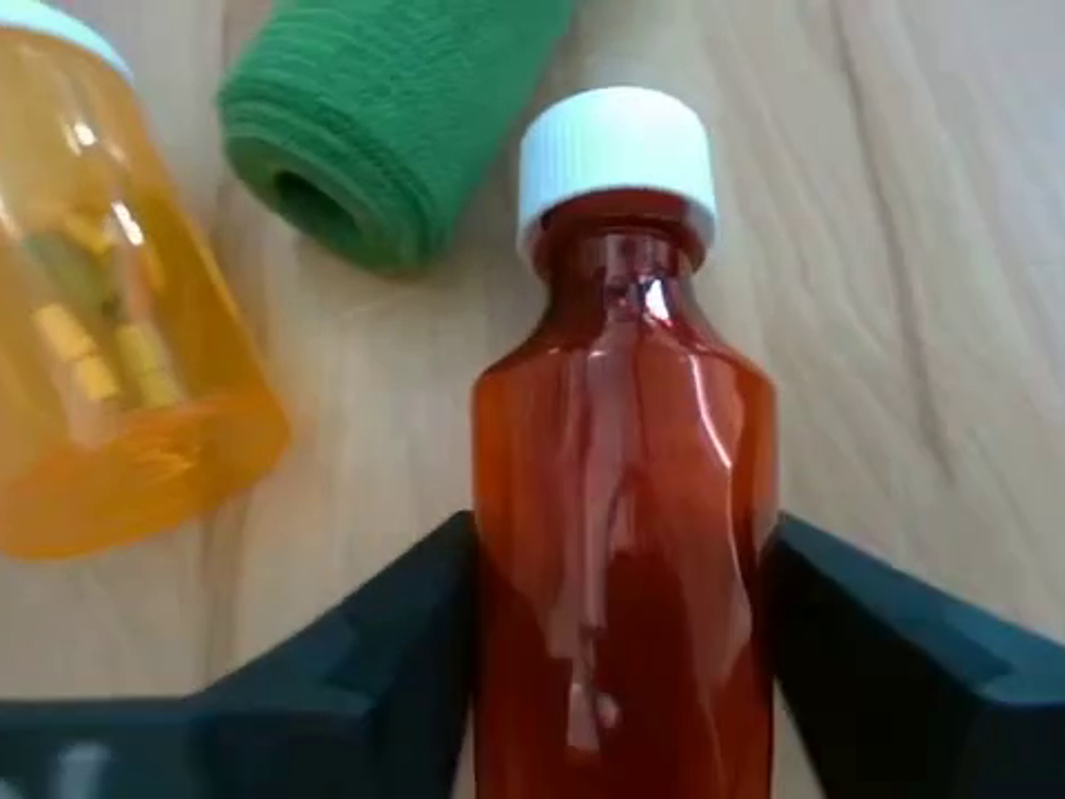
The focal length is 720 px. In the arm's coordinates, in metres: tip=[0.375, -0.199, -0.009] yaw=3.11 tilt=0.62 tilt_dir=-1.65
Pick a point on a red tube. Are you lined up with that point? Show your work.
Red tube: pixel (620, 511)
Spot straight below the gripper: (608, 531)
Offset right in the image ≈ -0.002 m
Offset up in the image ≈ -0.001 m
Image right, in the arm's axes = (cos(yaw), sin(yaw)) = (cos(3.11), sin(3.11)) = (-1.000, 0.032)
Image up, in the arm's axes = (-sin(yaw), cos(yaw)) = (-0.032, -1.000)
Move = offset right * image right + offset up * image up = -0.002 * (-1.000, 0.032) + (-0.001) * (-0.032, -1.000) = (0.002, 0.001) m
Target = tip + move = (0.375, -0.199) + (0.002, 0.001) = (0.377, -0.198) m
Length of the move = sqrt(0.002^2 + 0.001^2) = 0.002 m
Lined up (within 0.02 m)? 0.002 < 0.02, so yes
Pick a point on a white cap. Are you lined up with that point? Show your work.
White cap: pixel (617, 163)
Spot straight below the gripper: (608, 531)
Offset right in the image ≈ -0.001 m
Offset up in the image ≈ 0.045 m
Image right, in the arm's axes = (cos(yaw), sin(yaw)) = (cos(3.11), sin(3.11)) = (-1.000, 0.032)
Image up, in the arm's axes = (-sin(yaw), cos(yaw)) = (-0.032, -1.000)
Move = offset right * image right + offset up * image up = -0.001 * (-1.000, 0.032) + 0.045 * (-0.032, -1.000) = (0.000, -0.045) m
Target = tip + move = (0.375, -0.199) + (0.000, -0.045) = (0.375, -0.244) m
Length of the move = sqrt(0.000^2 + (-0.045)^2) = 0.045 m
Lined up (within 0.02 m)? 0.045 >= 0.02, so no
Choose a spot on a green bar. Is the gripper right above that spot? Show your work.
Green bar: pixel (382, 112)
Spot straight below the gripper: (608, 531)
Offset right in the image ≈ -0.035 m
Offset up in the image ≈ 0.060 m
Image right, in the arm's axes = (cos(yaw), sin(yaw)) = (cos(3.11), sin(3.11)) = (-1.000, 0.032)
Image up, in the arm's axes = (-sin(yaw), cos(yaw)) = (-0.032, -1.000)
Move = offset right * image right + offset up * image up = -0.035 * (-1.000, 0.032) + 0.060 * (-0.032, -1.000) = (0.033, -0.061) m
Target = tip + move = (0.375, -0.199) + (0.033, -0.061) = (0.408, -0.260) m
Length of the move = sqrt(0.033^2 + (-0.061)^2) = 0.069 m
Lined up (within 0.02 m)? 0.069 >= 0.02, so no
